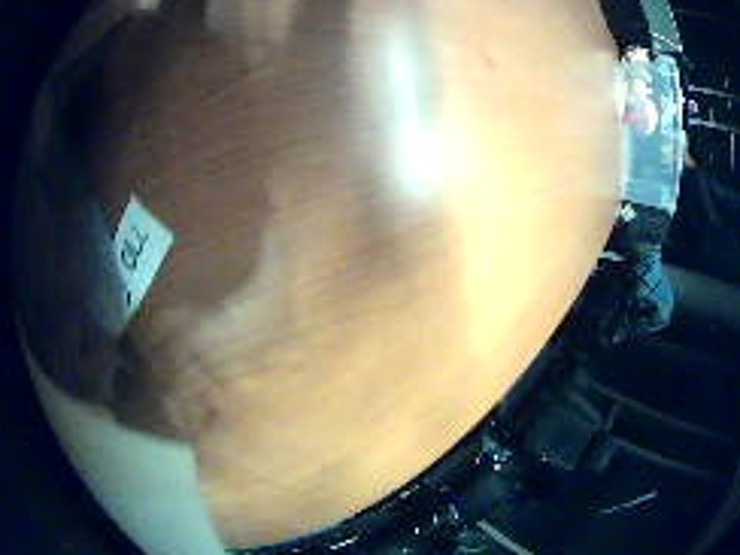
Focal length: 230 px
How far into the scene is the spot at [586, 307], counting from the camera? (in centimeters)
124.7cm.
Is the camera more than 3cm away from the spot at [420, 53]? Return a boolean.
True
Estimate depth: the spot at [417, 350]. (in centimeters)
13.2cm.
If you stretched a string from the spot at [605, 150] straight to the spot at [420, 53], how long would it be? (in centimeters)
44.1cm.
